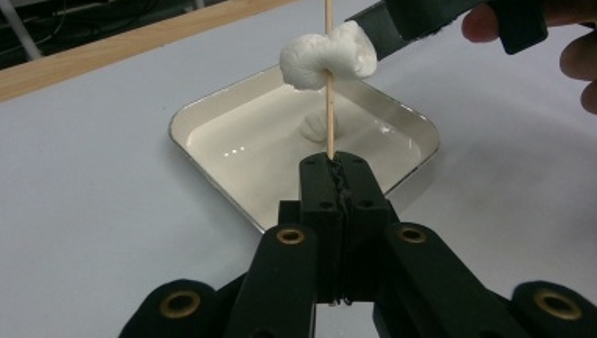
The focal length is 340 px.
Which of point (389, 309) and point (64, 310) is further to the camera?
point (64, 310)

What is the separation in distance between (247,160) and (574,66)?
188 millimetres

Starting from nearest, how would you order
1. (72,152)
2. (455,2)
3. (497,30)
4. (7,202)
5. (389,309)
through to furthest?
(389,309)
(455,2)
(497,30)
(7,202)
(72,152)

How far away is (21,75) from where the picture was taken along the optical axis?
1.114 feet

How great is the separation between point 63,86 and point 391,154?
28.5 centimetres

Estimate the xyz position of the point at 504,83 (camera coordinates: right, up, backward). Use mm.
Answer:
(193, 80, -317)

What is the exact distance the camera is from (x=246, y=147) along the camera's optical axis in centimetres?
24.7

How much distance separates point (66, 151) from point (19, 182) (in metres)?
0.035

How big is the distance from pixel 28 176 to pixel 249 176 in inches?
5.82

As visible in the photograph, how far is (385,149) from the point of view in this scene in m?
0.250

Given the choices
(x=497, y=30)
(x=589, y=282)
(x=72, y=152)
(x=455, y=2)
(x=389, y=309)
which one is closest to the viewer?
(x=389, y=309)

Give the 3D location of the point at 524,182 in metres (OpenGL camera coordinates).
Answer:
(0.157, -0.009, -0.234)

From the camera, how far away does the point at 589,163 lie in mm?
248

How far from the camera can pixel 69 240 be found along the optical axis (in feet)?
0.638

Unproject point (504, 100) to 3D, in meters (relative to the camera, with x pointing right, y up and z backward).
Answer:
(0.181, 0.060, -0.298)

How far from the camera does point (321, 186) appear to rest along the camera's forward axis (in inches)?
3.45

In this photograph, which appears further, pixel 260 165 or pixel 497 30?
pixel 260 165

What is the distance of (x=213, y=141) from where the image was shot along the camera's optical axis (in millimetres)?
250

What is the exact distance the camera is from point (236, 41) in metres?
0.357

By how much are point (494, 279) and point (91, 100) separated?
320 millimetres

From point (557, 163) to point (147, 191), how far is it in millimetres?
290

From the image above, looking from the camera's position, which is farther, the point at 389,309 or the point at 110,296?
the point at 110,296

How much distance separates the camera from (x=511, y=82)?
31.9cm
